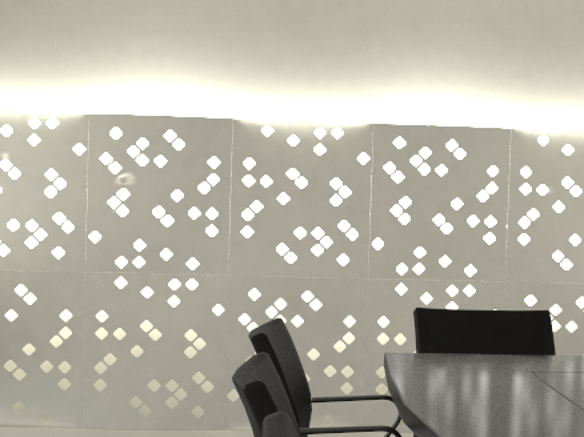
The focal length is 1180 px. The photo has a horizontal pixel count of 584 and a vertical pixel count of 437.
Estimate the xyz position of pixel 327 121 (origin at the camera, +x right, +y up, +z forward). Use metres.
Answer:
(0.14, 0.40, 4.99)

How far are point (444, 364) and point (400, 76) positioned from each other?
239cm

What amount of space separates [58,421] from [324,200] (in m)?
1.45

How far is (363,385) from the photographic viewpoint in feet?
16.5

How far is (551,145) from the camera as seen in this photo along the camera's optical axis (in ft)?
17.0

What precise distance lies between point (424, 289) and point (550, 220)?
2.01ft

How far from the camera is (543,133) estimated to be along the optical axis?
17.0 feet

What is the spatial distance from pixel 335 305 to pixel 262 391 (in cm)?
313

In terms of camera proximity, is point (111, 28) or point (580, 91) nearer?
point (111, 28)

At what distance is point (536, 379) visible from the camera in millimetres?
2808

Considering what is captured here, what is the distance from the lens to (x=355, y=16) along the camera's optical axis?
16.9 feet

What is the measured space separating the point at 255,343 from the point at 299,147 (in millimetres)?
2423

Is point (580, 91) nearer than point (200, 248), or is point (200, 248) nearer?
point (200, 248)

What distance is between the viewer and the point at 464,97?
5.25 meters

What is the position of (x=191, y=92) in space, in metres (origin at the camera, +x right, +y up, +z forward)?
(-0.43, 0.54, 5.04)

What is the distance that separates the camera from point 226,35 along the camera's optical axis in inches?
199

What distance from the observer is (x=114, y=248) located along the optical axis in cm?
485

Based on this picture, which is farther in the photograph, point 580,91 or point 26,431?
point 580,91

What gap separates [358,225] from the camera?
16.5 feet

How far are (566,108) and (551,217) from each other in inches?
20.2

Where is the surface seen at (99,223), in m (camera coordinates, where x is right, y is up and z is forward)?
(-0.79, -0.02, 4.83)
